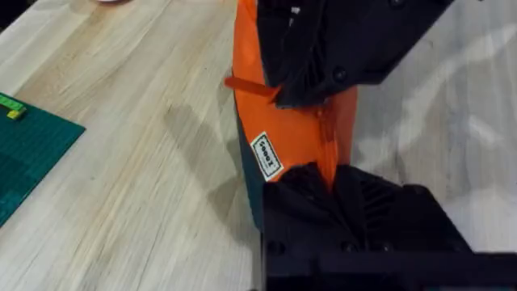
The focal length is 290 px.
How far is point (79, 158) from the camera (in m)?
0.286
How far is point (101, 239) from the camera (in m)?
0.248
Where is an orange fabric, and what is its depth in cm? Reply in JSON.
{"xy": [299, 128], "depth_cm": 19.4}
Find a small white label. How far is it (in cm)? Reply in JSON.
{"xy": [270, 164], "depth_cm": 20.9}
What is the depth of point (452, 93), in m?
0.326
